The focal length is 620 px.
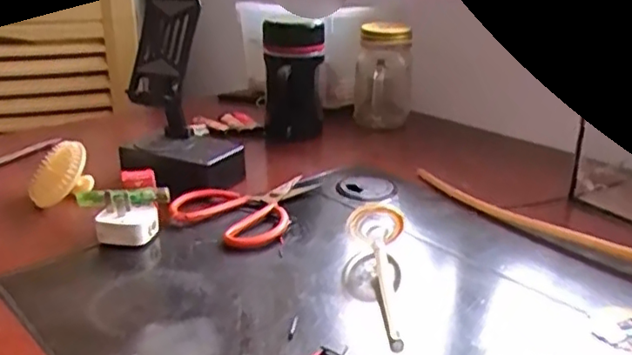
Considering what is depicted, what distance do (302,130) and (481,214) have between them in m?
0.265

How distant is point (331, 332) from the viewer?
41.8 centimetres

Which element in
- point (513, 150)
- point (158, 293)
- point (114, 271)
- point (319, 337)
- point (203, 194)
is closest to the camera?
point (319, 337)

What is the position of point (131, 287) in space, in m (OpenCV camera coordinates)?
(-0.142, 0.084, 0.476)

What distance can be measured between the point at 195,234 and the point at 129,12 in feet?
1.881

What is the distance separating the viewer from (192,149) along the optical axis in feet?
2.102

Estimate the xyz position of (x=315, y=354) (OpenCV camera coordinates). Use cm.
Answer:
(0.0, 11.3, 39.6)

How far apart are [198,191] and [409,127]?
0.346 meters

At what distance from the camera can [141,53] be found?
61.3cm

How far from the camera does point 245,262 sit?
0.510 meters

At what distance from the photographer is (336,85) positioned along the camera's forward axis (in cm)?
85.2

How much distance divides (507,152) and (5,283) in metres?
0.635

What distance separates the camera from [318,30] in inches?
28.78

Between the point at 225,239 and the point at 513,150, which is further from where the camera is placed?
the point at 513,150

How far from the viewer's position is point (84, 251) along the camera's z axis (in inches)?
20.26

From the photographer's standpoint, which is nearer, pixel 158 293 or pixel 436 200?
pixel 158 293

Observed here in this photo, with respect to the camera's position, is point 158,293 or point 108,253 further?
point 108,253

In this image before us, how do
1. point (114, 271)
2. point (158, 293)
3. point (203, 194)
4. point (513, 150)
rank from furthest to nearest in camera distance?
point (513, 150), point (203, 194), point (114, 271), point (158, 293)

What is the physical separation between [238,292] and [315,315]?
0.064 meters

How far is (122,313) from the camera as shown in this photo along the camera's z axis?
44.1 centimetres

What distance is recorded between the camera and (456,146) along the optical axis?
2.793 ft

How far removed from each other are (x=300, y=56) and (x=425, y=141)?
0.222 meters

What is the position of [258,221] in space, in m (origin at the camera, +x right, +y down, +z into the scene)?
(-0.052, 0.040, 0.563)
